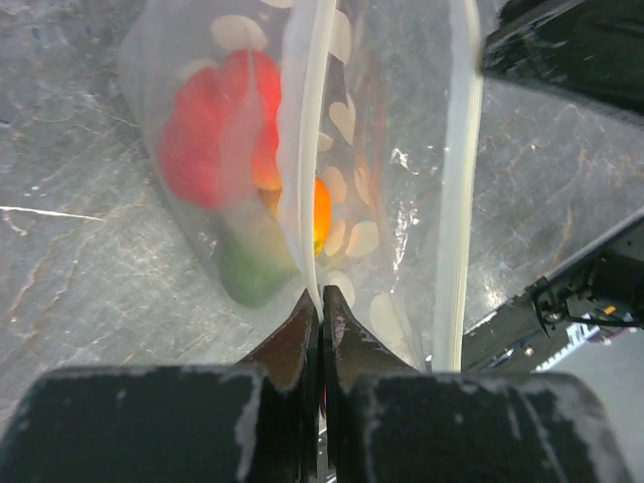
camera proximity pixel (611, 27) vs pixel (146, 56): pixel (611, 27)
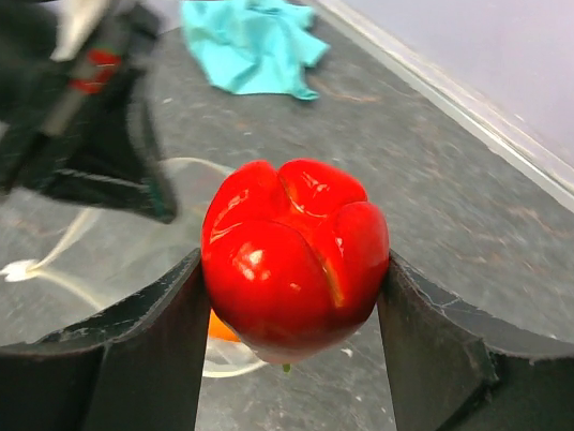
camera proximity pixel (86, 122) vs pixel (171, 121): pixel (86, 122)
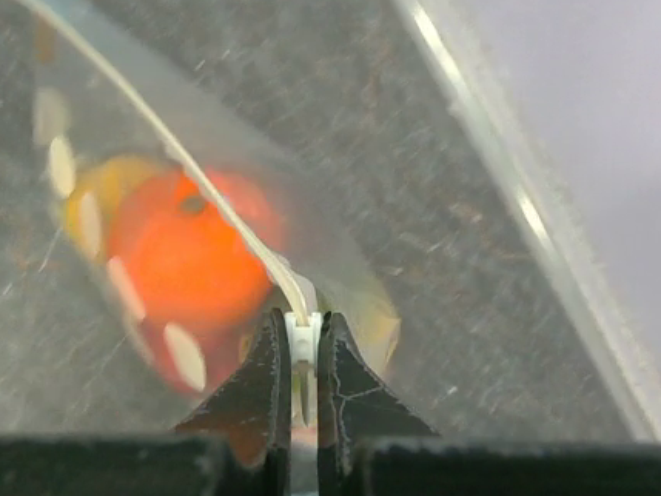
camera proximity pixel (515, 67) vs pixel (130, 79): pixel (130, 79)
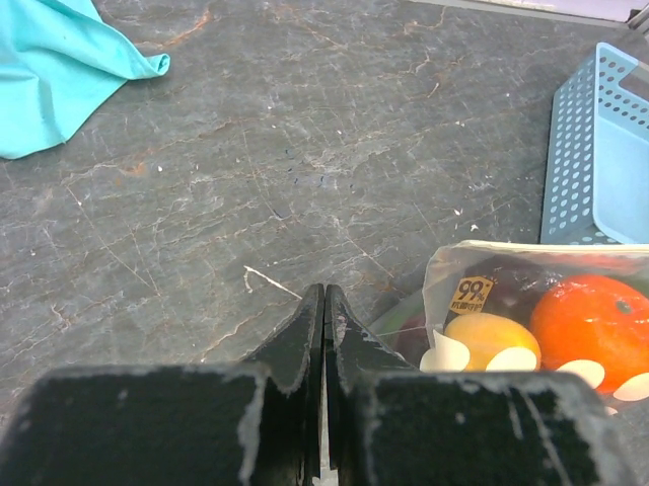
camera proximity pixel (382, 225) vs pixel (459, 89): pixel (382, 225)
